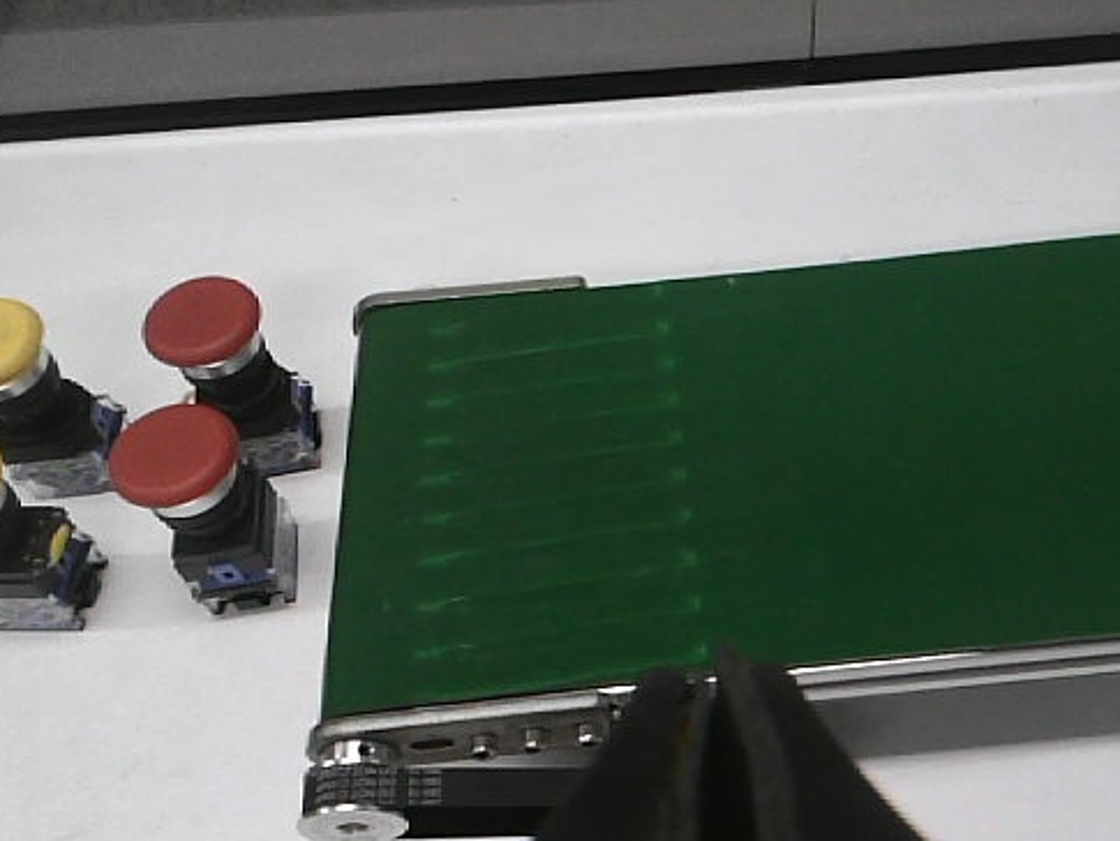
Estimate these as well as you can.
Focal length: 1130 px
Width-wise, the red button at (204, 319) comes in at 3.7 centimetres.
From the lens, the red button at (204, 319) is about 37.9 centimetres away.
